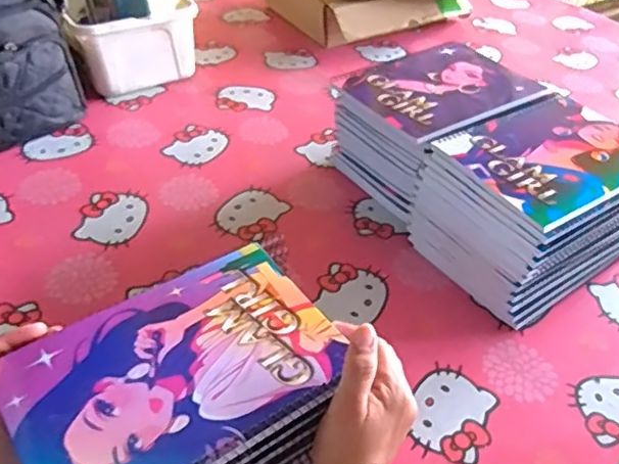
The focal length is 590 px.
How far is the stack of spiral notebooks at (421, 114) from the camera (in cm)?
69.7
